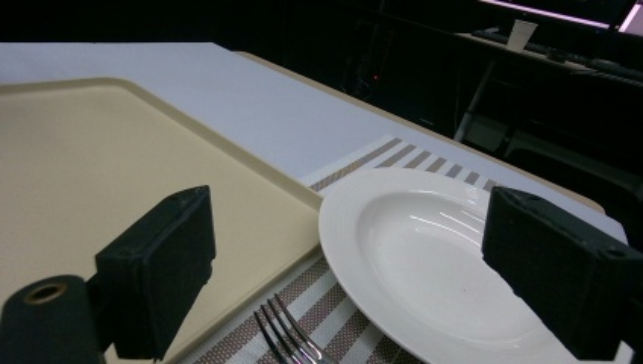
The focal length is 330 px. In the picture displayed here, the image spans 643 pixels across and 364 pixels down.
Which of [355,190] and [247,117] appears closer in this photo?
[355,190]

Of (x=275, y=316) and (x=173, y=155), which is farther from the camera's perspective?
(x=173, y=155)

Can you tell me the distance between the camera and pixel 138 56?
0.570m

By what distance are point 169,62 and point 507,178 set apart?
572 mm

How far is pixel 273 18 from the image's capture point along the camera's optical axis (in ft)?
4.946

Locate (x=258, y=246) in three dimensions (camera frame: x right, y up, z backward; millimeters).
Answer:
(-46, -48, -243)

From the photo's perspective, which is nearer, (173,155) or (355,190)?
(355,190)

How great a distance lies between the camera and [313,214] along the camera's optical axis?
28.6 centimetres

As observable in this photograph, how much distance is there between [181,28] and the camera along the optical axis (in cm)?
109.8

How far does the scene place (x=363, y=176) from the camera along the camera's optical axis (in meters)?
0.299

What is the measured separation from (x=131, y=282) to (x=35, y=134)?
0.350 m

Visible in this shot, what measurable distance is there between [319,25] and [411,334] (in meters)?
1.788

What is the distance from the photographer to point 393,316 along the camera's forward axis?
182mm

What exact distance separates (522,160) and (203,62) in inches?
41.72

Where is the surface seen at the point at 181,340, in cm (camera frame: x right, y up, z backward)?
(-7.4, -8.4, -17.3)

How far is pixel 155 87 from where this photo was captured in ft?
1.550

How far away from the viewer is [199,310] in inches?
7.46

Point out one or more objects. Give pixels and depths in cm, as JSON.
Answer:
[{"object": "plate", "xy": [425, 258], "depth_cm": 26.6}]
